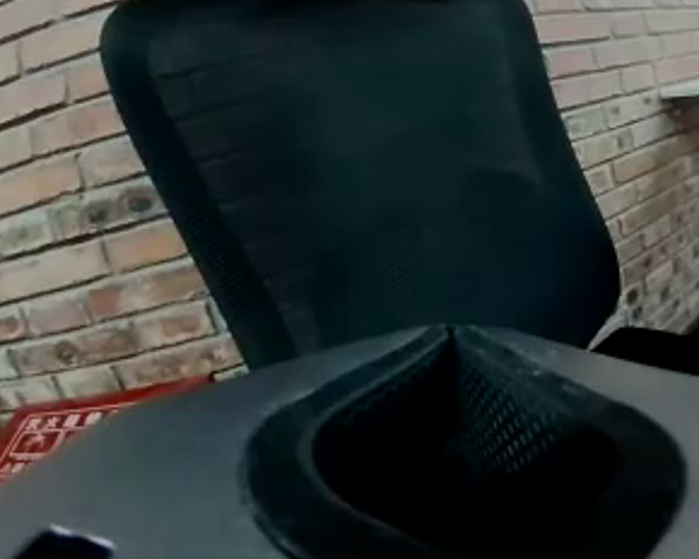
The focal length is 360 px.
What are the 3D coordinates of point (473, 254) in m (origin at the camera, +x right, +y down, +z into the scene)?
(0.146, -0.025, 0.424)

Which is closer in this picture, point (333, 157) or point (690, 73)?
point (333, 157)

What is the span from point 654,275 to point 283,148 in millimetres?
915

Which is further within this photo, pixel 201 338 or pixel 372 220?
pixel 201 338

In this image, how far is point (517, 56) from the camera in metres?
0.416

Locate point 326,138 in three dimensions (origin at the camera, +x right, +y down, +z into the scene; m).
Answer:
(-0.030, -0.152, 0.388)

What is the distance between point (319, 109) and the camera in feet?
1.253

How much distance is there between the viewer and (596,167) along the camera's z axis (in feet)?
2.055

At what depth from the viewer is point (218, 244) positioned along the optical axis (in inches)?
14.26

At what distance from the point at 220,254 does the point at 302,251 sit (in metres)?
0.080

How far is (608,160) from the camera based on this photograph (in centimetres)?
62.6

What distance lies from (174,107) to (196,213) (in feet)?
0.376

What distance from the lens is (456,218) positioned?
420mm

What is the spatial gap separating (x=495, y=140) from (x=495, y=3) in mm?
238

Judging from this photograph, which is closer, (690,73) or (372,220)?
(372,220)

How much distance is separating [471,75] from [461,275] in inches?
10.49

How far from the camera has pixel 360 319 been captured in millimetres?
399

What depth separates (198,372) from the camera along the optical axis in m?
0.645

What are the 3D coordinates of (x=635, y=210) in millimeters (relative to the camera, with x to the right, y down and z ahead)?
(651, -116, 674)

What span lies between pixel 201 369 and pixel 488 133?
0.587 m

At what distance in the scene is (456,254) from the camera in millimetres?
421
